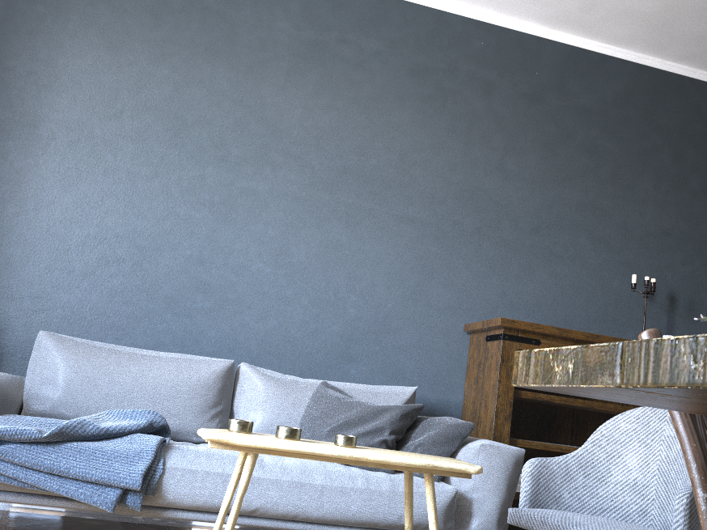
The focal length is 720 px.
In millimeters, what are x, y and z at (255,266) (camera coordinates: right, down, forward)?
(-499, 8, 3646)

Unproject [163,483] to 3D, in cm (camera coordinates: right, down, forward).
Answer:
(-66, 76, 248)

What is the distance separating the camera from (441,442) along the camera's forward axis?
2943 millimetres

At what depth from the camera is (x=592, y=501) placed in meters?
2.44

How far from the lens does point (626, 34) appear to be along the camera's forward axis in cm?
421

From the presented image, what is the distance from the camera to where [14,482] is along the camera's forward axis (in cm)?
233

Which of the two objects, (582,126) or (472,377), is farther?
(582,126)

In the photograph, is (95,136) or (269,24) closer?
(95,136)

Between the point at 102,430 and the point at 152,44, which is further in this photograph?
the point at 152,44

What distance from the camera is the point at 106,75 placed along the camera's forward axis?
3615 mm

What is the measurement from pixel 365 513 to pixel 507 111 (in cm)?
249

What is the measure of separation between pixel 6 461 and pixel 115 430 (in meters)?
0.38

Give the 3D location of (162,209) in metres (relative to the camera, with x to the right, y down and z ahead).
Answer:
(-0.95, -0.27, 3.58)

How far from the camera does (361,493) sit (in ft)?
8.75

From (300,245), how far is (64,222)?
45.4 inches

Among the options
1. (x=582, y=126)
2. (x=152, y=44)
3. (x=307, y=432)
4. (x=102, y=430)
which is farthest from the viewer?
(x=582, y=126)

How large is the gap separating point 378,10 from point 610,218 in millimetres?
1792

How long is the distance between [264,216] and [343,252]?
45 centimetres

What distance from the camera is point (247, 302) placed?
11.8ft

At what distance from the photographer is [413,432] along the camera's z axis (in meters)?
3.03

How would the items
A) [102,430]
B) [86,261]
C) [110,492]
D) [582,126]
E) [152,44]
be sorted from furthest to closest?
[582,126], [152,44], [86,261], [102,430], [110,492]

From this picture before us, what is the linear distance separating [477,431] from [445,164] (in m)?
1.46

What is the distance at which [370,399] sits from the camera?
3.32 m
